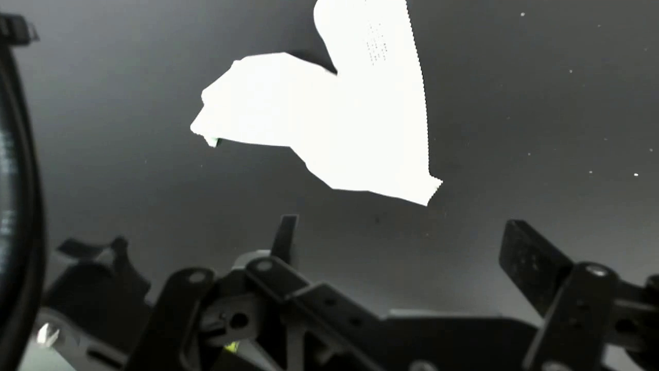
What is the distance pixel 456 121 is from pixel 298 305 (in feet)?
0.908

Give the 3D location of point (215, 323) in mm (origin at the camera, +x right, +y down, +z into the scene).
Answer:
(-34, 40, 110)

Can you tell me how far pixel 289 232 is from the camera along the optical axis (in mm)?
142

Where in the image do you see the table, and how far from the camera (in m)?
[494, 128], 0.326 m

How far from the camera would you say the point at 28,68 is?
13.95 inches

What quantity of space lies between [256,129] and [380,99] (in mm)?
118

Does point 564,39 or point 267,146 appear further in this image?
point 267,146

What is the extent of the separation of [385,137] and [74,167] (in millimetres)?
329

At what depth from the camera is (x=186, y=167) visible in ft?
1.262

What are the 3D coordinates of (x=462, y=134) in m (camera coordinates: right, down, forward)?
(0.115, -0.046, 0.332)

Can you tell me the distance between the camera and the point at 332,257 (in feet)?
1.379

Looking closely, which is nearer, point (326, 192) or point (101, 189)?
point (326, 192)

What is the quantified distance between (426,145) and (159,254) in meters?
0.333

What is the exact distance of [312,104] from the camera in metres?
0.335

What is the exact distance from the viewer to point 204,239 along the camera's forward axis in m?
0.430

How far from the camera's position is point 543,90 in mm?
305

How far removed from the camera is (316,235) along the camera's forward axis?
1.334ft

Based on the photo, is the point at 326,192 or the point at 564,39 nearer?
the point at 564,39
